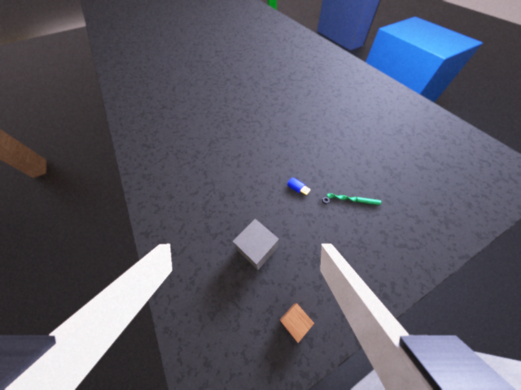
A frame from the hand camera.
If we only count the gripper's forward direction, how far is the spot at (301, 369) from the fingertips? Use cm.
Around 5 cm
In order to align with the block @ (296, 322), should the arm translate left or right?
Right
Moving forward 5 cm along where it's aimed, does the hand stay short of the spot at (390, 309)? Answer yes or no.
Yes
Is the closest approach of the TCP's axis to the cube @ (256, 244) within 5 cm? Answer yes or no.
Yes
how much do i slide the jaws over and up or down so they're lined up on the plug @ (298, 186)
Use cm.
Right by 7 cm / up by 2 cm
How far off are the gripper fingertips from the drill bit @ (355, 199)? Use cm.
Around 24 cm
The spot at (363, 270) is how far from the camera? Use cm.
Around 26 cm
